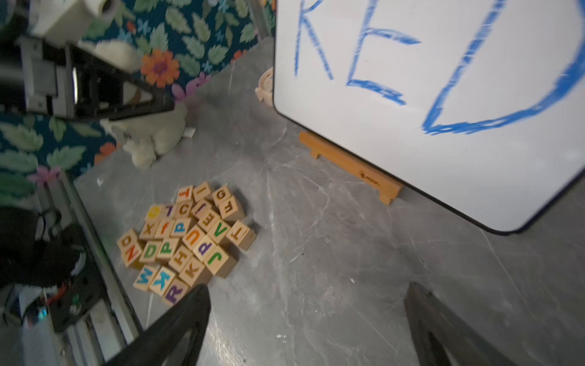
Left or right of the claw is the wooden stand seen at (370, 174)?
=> right
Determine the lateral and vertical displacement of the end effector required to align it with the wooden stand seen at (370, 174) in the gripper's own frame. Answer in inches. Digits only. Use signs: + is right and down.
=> [4.0, 1.7]
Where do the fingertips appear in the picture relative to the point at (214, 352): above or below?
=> above
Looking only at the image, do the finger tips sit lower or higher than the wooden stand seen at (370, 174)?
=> lower
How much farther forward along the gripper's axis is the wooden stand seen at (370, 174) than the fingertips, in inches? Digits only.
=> 8.4
